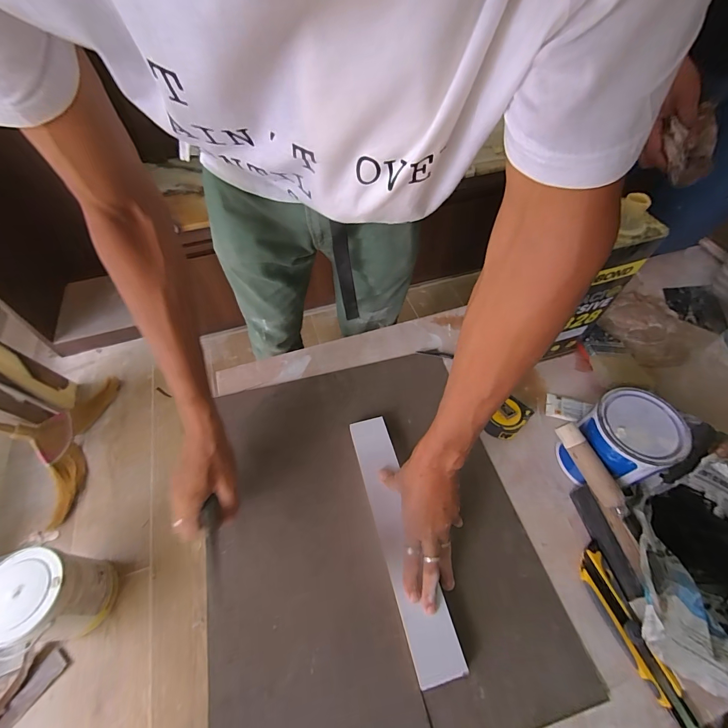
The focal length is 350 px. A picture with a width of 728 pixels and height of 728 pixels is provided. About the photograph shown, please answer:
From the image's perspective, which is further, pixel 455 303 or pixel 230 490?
pixel 455 303

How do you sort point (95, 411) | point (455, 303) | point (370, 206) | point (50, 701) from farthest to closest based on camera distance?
point (455, 303) > point (95, 411) > point (50, 701) > point (370, 206)

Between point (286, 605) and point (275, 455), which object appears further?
point (275, 455)

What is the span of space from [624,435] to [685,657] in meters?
0.219

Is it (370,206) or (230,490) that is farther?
(230,490)

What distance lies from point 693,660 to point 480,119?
527 mm

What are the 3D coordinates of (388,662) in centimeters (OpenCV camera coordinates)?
(2.7, 33.0, 39.2)

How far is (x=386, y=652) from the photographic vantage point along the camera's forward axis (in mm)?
398

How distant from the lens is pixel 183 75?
0.183 metres

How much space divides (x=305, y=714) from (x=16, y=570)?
0.783m

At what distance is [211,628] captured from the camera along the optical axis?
0.414m

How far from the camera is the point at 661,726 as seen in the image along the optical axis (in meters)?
0.371

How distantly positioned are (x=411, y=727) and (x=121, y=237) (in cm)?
57.0

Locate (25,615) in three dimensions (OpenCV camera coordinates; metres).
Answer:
(-0.667, 0.494, 0.698)

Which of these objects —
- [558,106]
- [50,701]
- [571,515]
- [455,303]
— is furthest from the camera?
[455,303]

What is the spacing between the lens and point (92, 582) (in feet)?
2.700

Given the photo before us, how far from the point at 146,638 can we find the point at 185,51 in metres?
1.143

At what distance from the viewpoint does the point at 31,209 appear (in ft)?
4.158

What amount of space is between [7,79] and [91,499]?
1.151 meters

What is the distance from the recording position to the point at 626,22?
0.139m

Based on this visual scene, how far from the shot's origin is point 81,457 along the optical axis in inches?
42.85

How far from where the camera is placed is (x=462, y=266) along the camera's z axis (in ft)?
4.170

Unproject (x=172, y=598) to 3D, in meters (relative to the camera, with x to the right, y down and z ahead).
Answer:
(-0.480, 0.588, 0.890)
